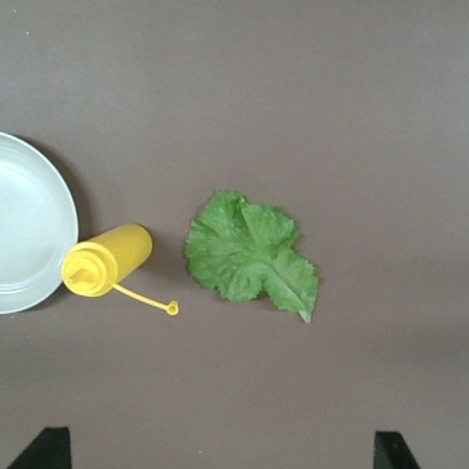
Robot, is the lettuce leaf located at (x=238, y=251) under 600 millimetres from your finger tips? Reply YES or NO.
YES
